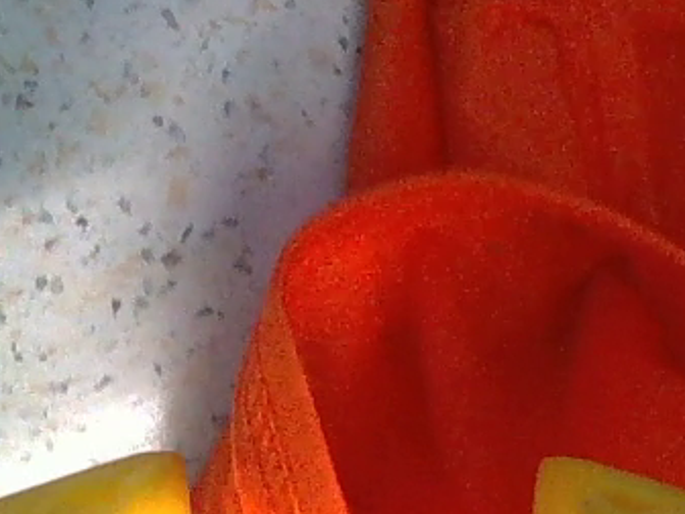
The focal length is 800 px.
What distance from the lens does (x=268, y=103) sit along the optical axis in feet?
0.42

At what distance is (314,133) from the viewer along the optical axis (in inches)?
5.29

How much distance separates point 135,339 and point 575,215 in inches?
2.97

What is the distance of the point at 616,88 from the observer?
0.469 ft

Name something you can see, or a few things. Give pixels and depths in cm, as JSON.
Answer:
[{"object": "rolled hem", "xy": [310, 333], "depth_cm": 12.7}]

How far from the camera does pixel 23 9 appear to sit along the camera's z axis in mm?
112

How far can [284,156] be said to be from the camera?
0.13m

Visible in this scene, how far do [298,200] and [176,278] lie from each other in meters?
0.03

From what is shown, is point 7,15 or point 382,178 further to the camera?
point 382,178

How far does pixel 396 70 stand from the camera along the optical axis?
0.13m

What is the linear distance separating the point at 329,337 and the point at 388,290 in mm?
12

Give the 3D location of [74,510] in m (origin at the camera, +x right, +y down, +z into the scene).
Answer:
(-0.025, 0.024, 0.077)

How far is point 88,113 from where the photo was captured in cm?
12.0

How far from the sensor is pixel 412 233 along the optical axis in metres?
0.13

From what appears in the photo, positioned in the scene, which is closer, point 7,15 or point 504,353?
point 7,15

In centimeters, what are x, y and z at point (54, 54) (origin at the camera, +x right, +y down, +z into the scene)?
(-4.2, -3.0, 11.5)
